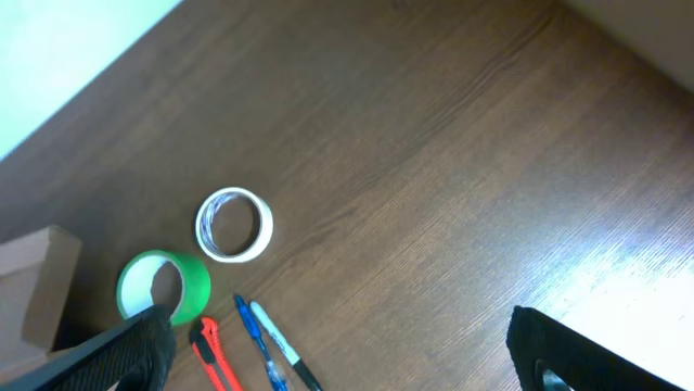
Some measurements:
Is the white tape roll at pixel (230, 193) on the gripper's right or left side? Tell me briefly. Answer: Left, judging by the image.
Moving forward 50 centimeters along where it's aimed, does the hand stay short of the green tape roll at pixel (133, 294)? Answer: No.
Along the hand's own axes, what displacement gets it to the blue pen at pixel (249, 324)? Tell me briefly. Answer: 11.2 centimeters to the left, 23.9 centimeters down and 24.0 centimeters forward.
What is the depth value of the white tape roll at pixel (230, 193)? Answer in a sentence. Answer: I'd say 44.2 centimeters.
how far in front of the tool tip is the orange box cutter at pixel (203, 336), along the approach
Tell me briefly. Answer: 23.7 centimeters from the fingertips.
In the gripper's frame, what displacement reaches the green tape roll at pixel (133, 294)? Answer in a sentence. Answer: Move the gripper 25.2 centimeters to the left, 21.0 centimeters down and 25.5 centimeters forward.
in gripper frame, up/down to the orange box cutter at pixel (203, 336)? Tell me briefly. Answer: Should be 25.6 centimeters down.
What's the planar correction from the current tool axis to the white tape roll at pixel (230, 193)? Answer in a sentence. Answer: The in-plane displacement from the gripper axis to the white tape roll at pixel (230, 193) amounts to 14.5 centimeters to the left and 11.2 centimeters down.
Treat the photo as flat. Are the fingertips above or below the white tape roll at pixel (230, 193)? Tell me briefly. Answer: In the photo, the fingertips are below the white tape roll at pixel (230, 193).
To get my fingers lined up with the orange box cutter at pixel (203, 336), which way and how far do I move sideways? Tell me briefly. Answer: Looks like 16.9 centimeters to the left.
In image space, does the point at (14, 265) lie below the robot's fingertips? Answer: No.
